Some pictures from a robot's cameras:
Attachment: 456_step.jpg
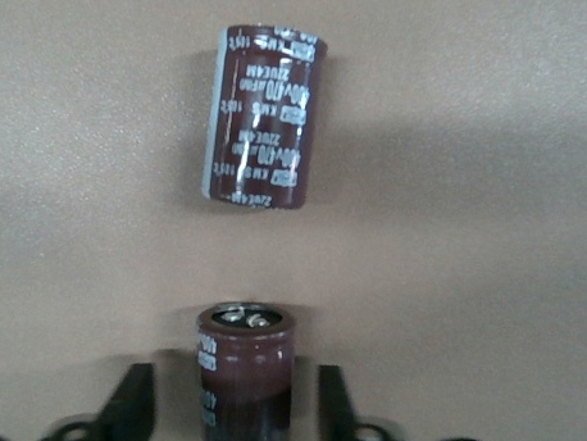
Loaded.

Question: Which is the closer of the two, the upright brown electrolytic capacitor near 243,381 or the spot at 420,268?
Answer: upright brown electrolytic capacitor near 243,381

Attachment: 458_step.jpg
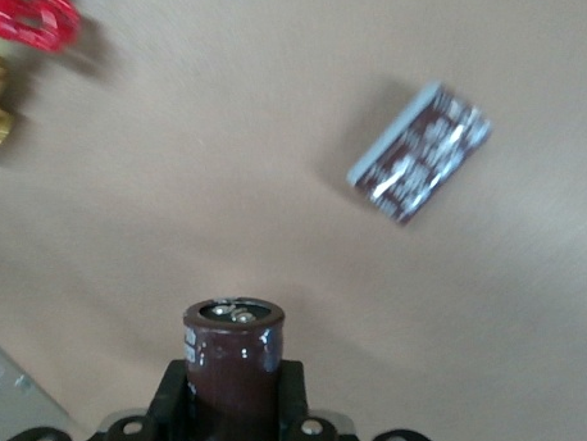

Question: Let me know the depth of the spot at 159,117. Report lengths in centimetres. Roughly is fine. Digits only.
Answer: 20

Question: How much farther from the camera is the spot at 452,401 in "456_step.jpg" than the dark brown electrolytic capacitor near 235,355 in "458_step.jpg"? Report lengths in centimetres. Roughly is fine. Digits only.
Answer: 4

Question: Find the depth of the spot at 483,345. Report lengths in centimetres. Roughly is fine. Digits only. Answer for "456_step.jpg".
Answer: 17

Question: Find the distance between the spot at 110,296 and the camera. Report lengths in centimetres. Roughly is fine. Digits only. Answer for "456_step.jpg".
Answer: 16

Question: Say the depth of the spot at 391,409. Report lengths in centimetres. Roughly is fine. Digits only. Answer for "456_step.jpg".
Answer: 17

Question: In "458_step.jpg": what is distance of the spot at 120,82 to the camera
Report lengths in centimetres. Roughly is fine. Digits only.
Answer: 20

